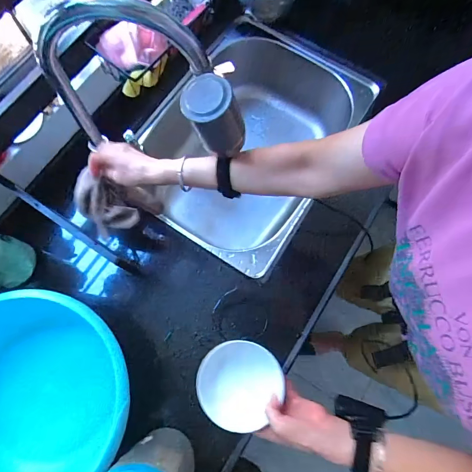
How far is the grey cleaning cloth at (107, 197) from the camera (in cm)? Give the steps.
Edges: (81, 170), (135, 226)
Real size ~ 13.3 cm
Size in the image = sqrt((135 - 81)**2 + (226 - 170)**2) = 78 px
Focal length ~ 330 px
Depth = focal length * real size / size in the image = 330 * 13.3 / 78 = 56.3 cm
